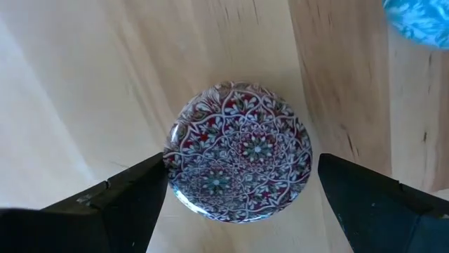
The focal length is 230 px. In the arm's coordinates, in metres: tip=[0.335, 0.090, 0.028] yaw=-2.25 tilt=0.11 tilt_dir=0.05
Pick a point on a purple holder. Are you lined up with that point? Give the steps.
Purple holder: at (238, 150)
Spot straight below the gripper: (247, 168)
Offset right in the image ≈ -0.004 m
Offset up in the image ≈ 0.015 m
Image right, in the arm's axes = (cos(yaw), sin(yaw)) = (cos(-2.25), sin(-2.25)) = (-0.628, -0.778)
Image up, in the arm's axes = (-sin(yaw), cos(yaw)) = (0.778, -0.628)
Move = offset right * image right + offset up * image up = -0.004 * (-0.628, -0.778) + 0.015 * (0.778, -0.628) = (0.014, -0.006) m
New position = tip + move = (0.335, 0.090) + (0.014, -0.006) = (0.349, 0.084) m
Length of the move = sqrt(0.014^2 + (-0.006)^2) = 0.015 m
Lined up (within 0.02 m)? 0.015 < 0.02, so yes
